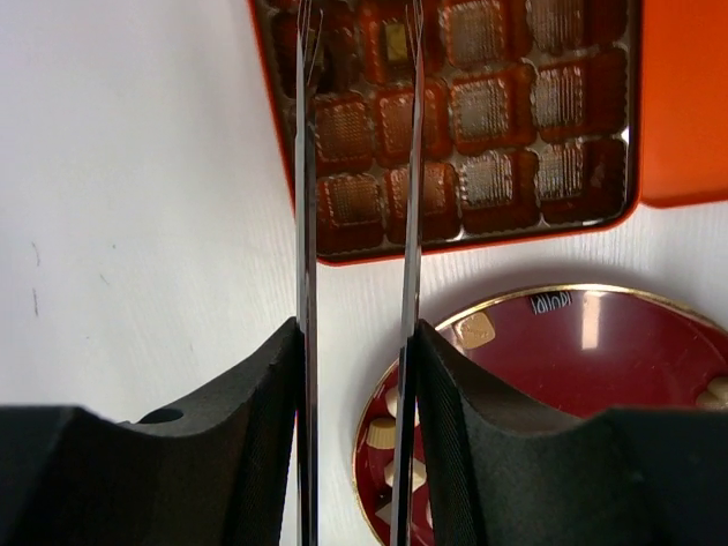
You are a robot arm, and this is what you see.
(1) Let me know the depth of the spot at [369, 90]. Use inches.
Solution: 10.6 inches
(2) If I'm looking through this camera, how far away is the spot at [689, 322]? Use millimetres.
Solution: 299 millimetres
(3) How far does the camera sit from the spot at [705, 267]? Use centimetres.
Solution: 29.3 centimetres
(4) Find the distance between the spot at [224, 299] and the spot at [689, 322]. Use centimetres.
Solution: 32.4 centimetres
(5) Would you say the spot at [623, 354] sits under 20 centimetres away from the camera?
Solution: No
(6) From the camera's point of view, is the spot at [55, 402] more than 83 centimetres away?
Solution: No
